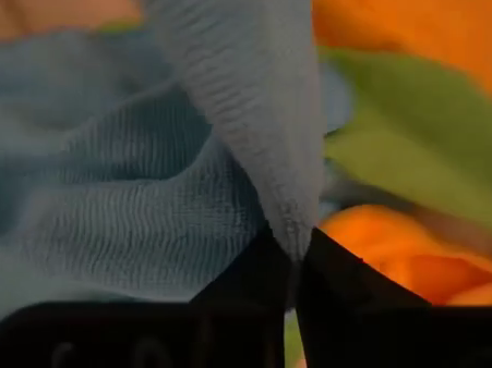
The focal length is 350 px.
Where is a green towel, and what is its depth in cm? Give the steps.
Position in the image: (430, 144)
Endpoints: (423, 205), (470, 82)
Size in pixels = √((470 - 423)² + (205 - 82)²) = 132 px
Physical size ≈ 7.8 cm
Distance = focal length × physical size / size in pixels = 350 × 7.8 / 132 = 20.7 cm
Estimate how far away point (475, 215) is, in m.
0.206
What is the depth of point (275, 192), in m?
0.093
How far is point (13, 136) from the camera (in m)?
0.140
